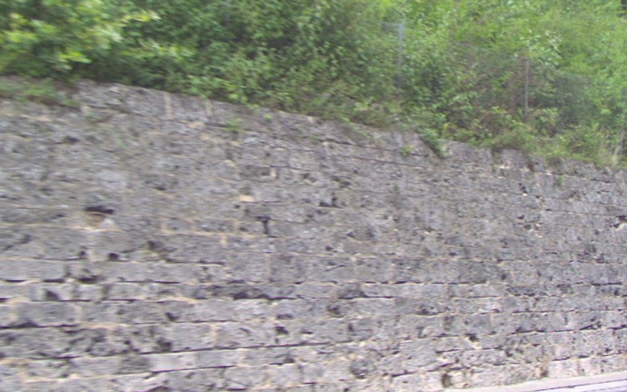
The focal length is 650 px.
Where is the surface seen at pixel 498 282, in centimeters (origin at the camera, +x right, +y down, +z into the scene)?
(243, 111, 867)

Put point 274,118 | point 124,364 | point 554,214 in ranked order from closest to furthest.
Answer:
point 124,364 < point 274,118 < point 554,214

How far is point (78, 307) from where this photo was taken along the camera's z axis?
5.46 metres

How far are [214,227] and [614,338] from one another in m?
6.63

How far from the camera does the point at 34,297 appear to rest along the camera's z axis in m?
5.32

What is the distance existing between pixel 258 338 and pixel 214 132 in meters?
2.12

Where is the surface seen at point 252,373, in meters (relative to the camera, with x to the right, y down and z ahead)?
(-0.60, 1.68, 6.22)

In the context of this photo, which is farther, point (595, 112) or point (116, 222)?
point (595, 112)

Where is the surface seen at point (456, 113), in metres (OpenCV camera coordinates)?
(2.02, -1.11, 9.58)

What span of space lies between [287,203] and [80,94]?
2.37 metres

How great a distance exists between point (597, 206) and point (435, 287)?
4.04 meters

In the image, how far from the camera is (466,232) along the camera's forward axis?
28.1 feet

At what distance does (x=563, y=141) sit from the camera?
11.6m

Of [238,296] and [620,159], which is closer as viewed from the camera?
[238,296]

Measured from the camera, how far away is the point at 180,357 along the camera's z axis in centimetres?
582

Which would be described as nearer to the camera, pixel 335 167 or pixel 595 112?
pixel 335 167

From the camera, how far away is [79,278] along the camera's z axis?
18.3 ft

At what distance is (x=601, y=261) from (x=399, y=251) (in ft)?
13.9

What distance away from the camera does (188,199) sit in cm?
639

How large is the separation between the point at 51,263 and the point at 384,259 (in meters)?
3.80

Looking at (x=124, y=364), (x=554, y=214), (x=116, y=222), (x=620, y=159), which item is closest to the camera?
(x=124, y=364)

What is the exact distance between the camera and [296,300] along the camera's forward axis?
676 centimetres

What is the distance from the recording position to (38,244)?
5477 millimetres
